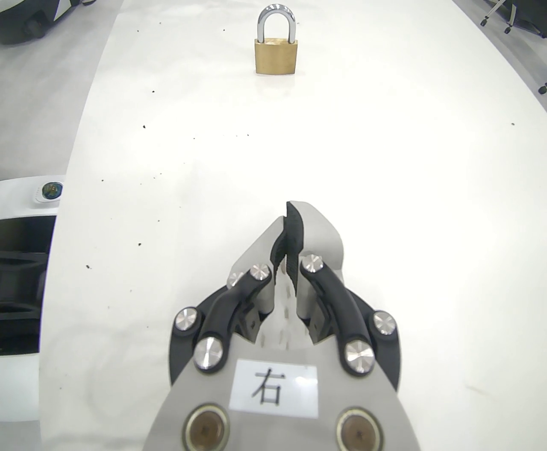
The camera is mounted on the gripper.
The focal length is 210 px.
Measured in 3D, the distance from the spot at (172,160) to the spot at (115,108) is 10cm.
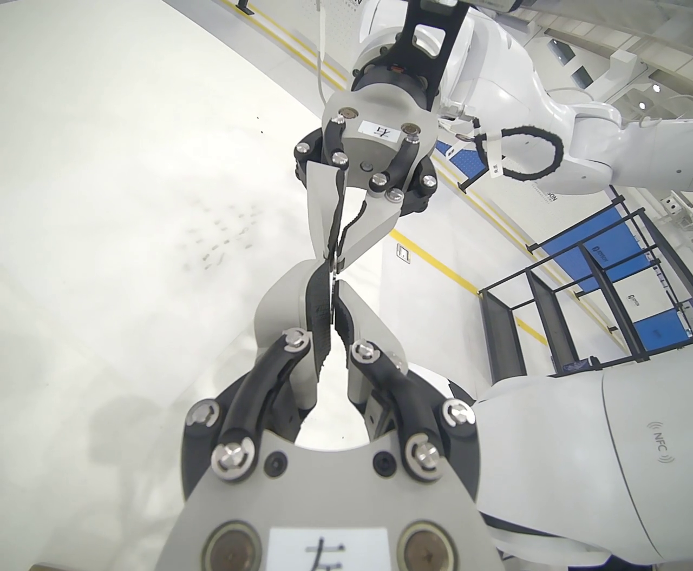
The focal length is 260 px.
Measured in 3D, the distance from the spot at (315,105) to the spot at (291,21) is 99cm.
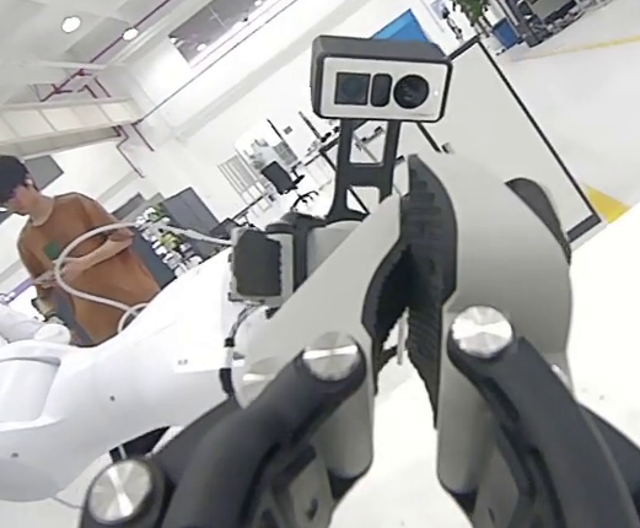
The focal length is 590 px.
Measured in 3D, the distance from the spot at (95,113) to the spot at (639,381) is 671cm.
